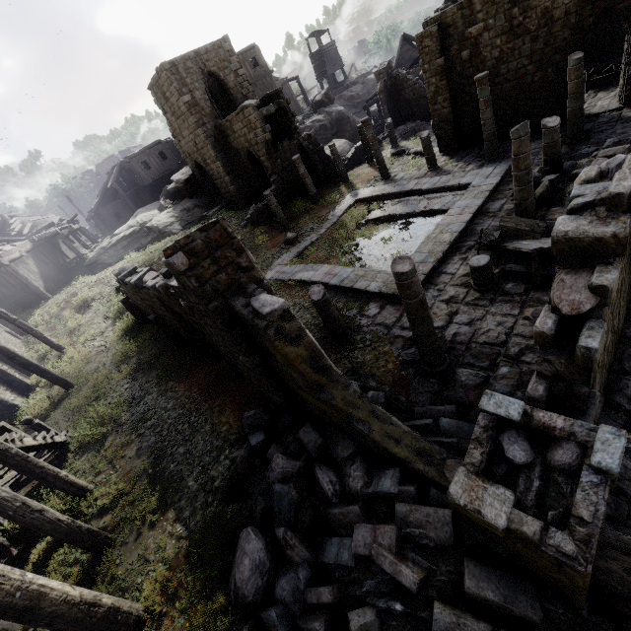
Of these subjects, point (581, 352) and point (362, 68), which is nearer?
point (581, 352)

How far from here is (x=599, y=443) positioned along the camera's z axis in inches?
128

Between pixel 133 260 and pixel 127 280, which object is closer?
pixel 127 280

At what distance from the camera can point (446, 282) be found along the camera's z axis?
1092cm

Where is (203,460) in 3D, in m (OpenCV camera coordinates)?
(-3.16, 4.11, 8.92)

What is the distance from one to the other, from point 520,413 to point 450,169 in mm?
18153

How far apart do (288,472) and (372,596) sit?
2.57 metres

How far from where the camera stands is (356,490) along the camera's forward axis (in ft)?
19.4

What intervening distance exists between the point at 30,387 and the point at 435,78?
28028 mm

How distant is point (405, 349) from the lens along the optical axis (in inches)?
371

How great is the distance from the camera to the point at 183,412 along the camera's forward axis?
10.9m

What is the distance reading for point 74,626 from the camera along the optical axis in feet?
17.5

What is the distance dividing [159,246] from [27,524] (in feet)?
73.1

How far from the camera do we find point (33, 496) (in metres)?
10.0

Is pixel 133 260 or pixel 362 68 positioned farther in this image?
pixel 362 68

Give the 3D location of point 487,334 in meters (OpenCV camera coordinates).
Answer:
(4.64, 0.52, 8.50)

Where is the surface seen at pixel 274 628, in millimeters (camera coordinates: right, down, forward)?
(-680, 5205, 5246)

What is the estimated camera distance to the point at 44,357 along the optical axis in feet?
62.1

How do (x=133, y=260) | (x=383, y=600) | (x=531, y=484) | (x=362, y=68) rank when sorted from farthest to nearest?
1. (x=362, y=68)
2. (x=133, y=260)
3. (x=383, y=600)
4. (x=531, y=484)

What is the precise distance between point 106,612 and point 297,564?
354 centimetres

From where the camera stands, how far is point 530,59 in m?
15.5

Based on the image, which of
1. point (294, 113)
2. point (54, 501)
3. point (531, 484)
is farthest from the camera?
point (294, 113)

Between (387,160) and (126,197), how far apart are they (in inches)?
1165
